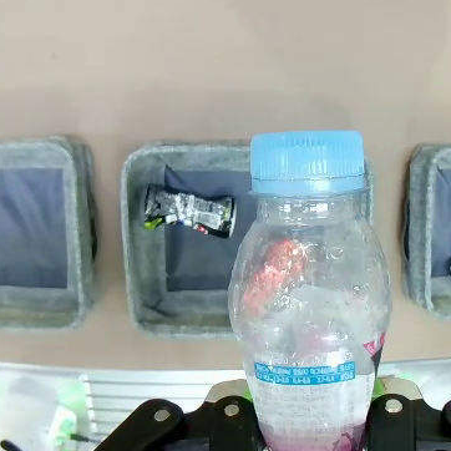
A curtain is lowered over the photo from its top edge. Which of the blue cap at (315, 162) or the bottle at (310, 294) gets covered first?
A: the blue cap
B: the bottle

A

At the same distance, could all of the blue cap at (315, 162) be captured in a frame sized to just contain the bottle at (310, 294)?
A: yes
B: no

A

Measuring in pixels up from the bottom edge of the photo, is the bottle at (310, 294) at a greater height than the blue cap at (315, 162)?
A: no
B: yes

A

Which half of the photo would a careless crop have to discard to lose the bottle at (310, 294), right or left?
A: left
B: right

B

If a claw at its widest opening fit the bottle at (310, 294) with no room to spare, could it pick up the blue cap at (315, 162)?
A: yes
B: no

A

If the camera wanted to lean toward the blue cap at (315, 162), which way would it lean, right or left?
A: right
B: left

A

